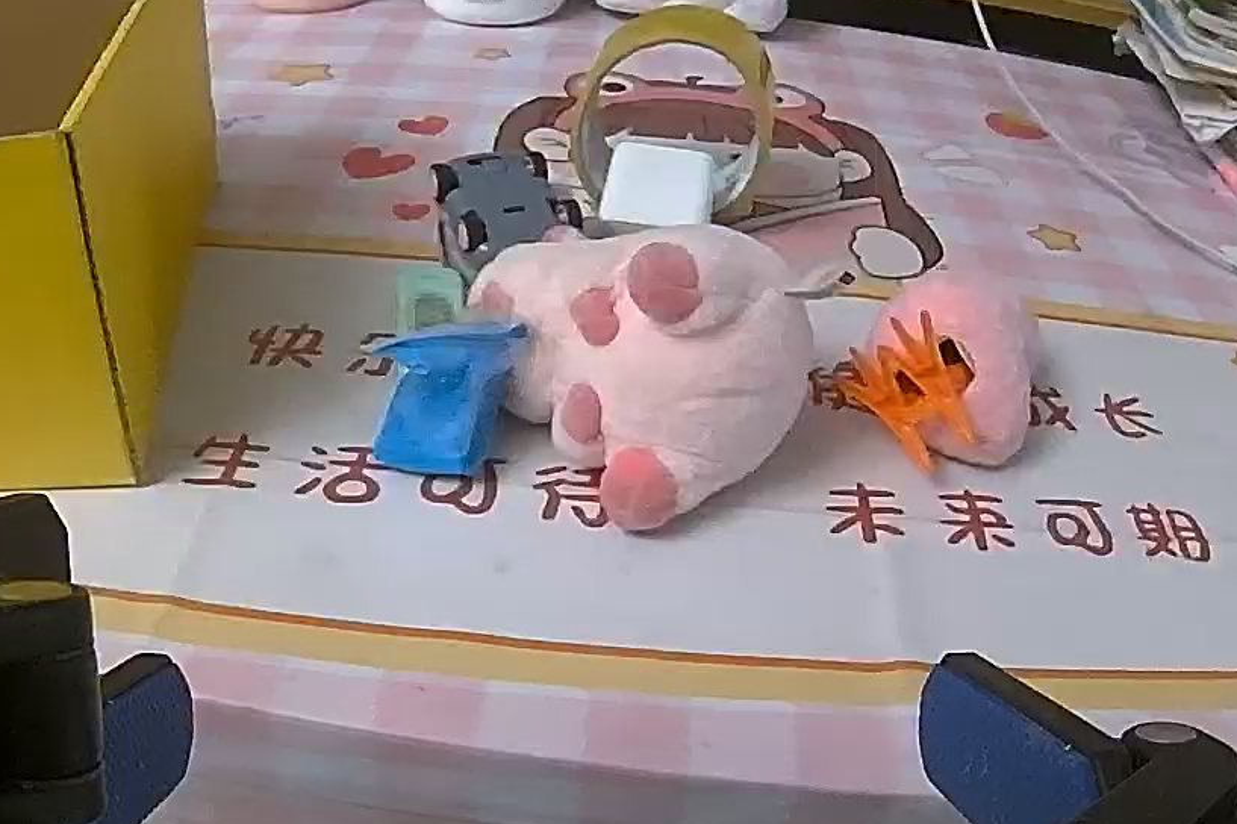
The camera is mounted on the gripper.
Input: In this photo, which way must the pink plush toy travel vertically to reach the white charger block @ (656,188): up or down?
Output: up
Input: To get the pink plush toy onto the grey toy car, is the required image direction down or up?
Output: up
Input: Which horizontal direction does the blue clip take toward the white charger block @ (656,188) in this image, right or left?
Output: right
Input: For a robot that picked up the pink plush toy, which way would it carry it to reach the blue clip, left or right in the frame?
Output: left
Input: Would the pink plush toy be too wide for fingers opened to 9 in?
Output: No
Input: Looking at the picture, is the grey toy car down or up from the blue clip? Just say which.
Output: up
